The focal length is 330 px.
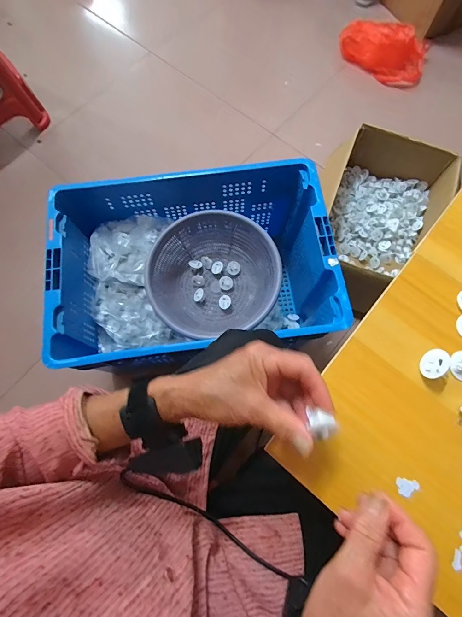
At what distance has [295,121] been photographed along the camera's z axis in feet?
3.800

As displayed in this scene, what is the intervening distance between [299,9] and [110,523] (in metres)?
1.825

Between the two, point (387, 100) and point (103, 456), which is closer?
point (103, 456)

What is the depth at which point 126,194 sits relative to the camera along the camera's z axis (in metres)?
0.751

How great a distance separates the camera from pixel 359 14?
1299 mm

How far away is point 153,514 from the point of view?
391 millimetres

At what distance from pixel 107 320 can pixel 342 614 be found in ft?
2.234

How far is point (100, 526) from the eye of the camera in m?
0.324

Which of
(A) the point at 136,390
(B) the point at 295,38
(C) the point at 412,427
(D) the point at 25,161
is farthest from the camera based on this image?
(B) the point at 295,38

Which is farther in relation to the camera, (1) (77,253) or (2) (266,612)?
(1) (77,253)

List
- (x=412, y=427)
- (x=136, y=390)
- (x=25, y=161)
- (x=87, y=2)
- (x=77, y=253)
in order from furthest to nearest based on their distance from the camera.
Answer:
1. (x=87, y=2)
2. (x=25, y=161)
3. (x=77, y=253)
4. (x=412, y=427)
5. (x=136, y=390)

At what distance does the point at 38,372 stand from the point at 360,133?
1.153 meters

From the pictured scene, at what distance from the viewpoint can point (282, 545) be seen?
0.406 meters

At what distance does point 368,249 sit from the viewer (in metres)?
0.980

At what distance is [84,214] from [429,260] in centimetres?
68.8

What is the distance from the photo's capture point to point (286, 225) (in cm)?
91.9

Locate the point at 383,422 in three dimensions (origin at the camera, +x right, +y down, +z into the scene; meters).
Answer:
(0.162, 0.122, 0.351)

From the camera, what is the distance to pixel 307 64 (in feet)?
4.017

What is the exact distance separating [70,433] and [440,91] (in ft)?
5.154

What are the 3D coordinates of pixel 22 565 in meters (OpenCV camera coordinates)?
(-0.151, 0.186, 0.242)

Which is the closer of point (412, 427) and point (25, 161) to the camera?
point (412, 427)

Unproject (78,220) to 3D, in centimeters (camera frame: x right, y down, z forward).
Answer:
(-34.3, -19.7, 74.4)

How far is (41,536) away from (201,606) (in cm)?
18.5
